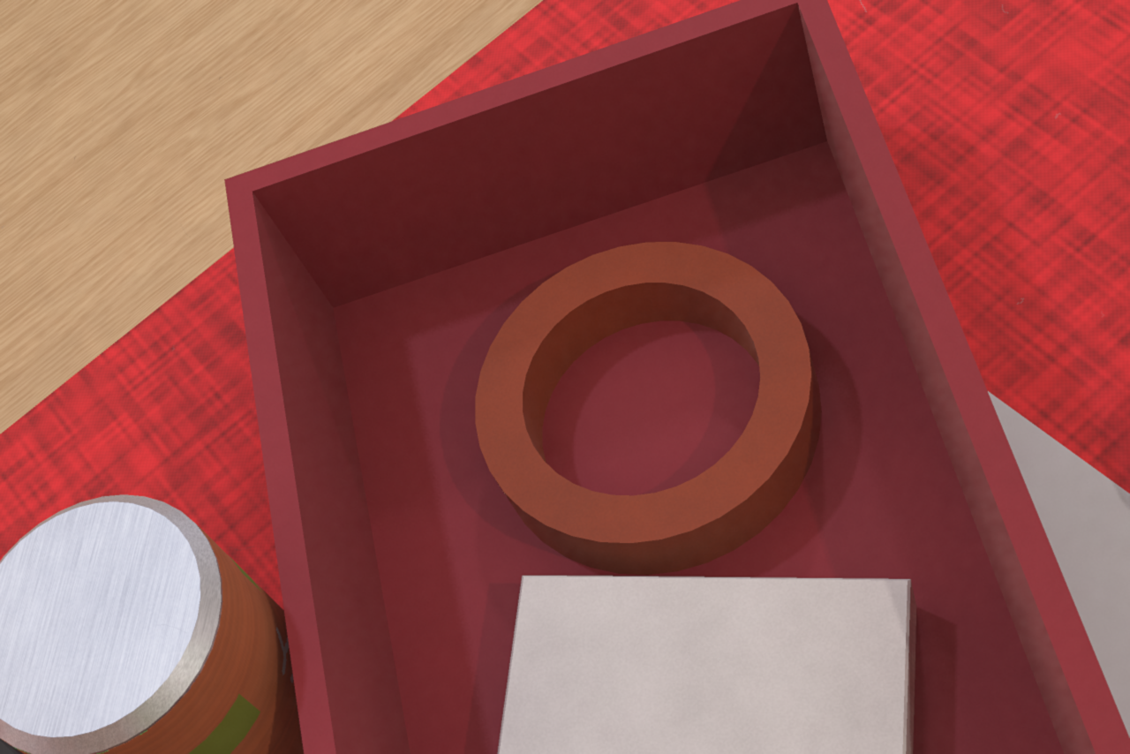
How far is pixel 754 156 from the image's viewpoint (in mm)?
611

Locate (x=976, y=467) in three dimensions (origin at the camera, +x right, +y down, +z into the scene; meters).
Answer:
(0.109, 0.024, 0.473)

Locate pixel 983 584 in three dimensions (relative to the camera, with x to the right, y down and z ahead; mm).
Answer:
(122, 61, 520)

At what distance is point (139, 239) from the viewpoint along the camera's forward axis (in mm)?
1586

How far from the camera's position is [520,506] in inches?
21.43

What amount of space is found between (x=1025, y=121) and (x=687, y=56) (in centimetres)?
12.4

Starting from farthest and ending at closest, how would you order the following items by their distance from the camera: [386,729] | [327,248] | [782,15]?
[327,248]
[782,15]
[386,729]

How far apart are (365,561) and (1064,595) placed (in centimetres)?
22.3

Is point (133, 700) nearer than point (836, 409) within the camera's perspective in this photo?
Yes

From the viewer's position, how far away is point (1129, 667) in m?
0.50

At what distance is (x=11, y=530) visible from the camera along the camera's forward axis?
2.048 ft

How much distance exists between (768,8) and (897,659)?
0.671 feet

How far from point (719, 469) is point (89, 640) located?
7.43 inches

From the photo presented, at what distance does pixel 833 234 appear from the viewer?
0.59 meters

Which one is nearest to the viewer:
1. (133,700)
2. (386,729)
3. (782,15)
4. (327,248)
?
(133,700)

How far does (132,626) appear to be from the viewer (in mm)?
461

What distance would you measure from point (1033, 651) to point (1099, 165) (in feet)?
0.60

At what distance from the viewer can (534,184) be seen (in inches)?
23.54

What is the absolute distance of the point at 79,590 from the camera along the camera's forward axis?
1.546 ft

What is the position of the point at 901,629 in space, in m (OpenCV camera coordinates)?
(0.094, 0.071, 0.497)

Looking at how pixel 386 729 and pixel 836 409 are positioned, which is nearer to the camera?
pixel 386 729

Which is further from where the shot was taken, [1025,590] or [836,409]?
[836,409]

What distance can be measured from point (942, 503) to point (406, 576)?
0.558 feet
